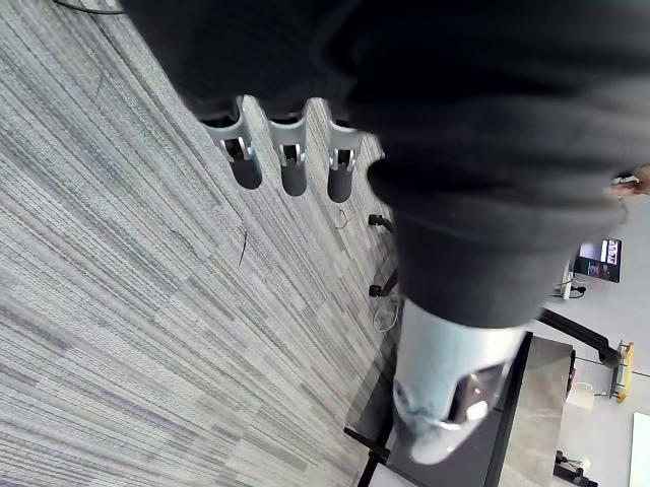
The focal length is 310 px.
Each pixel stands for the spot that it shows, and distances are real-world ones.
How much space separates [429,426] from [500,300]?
0.059m

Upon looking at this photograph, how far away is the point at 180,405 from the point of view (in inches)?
29.16

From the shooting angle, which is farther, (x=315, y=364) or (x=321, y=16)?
(x=315, y=364)

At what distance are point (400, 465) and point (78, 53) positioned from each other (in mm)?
1465

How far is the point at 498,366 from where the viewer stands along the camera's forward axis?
8.9 cm

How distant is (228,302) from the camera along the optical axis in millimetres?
803

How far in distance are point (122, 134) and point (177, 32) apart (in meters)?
0.640

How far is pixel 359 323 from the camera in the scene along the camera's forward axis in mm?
1343

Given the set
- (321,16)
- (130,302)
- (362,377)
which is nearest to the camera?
(321,16)

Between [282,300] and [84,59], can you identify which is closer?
[84,59]

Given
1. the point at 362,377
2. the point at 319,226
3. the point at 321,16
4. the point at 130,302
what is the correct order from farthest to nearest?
the point at 362,377 → the point at 319,226 → the point at 130,302 → the point at 321,16

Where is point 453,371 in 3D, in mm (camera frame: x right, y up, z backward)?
(35, -33, -87)

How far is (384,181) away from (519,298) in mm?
41

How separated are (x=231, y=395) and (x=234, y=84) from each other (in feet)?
3.051

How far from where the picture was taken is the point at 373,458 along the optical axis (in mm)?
1600

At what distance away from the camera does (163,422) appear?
713mm

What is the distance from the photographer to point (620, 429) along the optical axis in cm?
138.1

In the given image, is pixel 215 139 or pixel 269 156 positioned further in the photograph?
pixel 269 156

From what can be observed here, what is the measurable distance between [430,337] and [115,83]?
0.699m

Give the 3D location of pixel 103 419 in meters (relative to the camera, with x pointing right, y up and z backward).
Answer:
(-0.450, -0.326, -0.610)

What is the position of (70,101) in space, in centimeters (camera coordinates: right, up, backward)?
(-42.5, 25.1, -50.2)

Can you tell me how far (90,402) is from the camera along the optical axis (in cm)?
58.9

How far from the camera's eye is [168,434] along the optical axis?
72.7 centimetres
